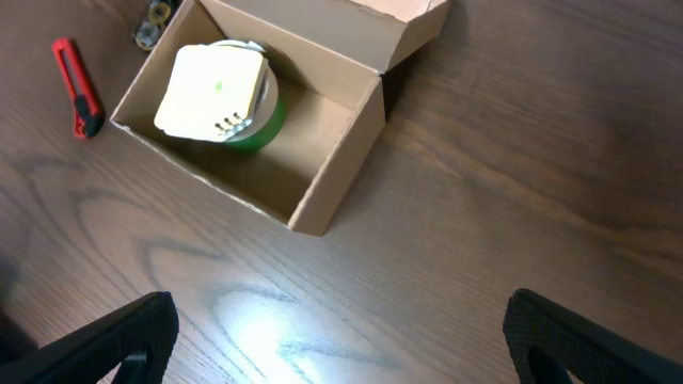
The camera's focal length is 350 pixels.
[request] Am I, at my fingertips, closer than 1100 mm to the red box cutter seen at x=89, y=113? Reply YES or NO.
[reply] YES
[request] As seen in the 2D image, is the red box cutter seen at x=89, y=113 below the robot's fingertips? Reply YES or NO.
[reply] NO
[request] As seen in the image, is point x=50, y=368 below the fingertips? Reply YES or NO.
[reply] YES
